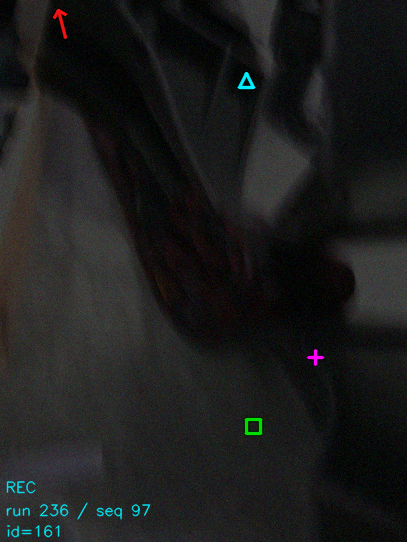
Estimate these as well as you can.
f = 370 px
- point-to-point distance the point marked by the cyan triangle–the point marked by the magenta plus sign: 152 millimeters
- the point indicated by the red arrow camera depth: 159 millimeters
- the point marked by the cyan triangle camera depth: 178 millimeters
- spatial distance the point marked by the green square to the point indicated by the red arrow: 189 millimeters
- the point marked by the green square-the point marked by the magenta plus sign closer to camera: the point marked by the magenta plus sign
